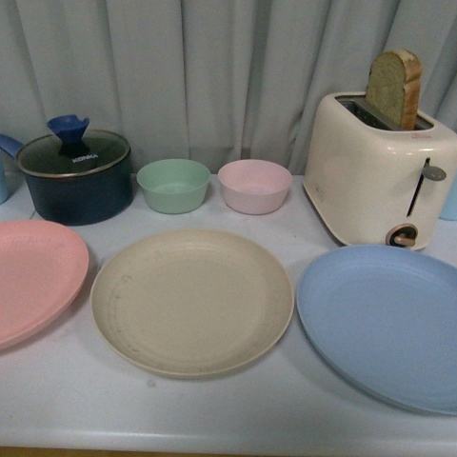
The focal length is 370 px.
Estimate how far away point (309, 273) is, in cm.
44.4
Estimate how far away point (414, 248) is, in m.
0.481
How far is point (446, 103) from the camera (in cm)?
58.7
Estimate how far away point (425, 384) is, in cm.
35.9
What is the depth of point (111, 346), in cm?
36.6
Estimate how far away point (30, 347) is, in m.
0.389
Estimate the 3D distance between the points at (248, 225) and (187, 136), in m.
0.195
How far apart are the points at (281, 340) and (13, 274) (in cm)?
33.7
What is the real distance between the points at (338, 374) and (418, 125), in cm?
33.8
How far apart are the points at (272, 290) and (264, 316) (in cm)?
4.1
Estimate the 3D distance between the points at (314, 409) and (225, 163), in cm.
43.3
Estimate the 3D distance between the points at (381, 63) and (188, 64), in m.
0.276
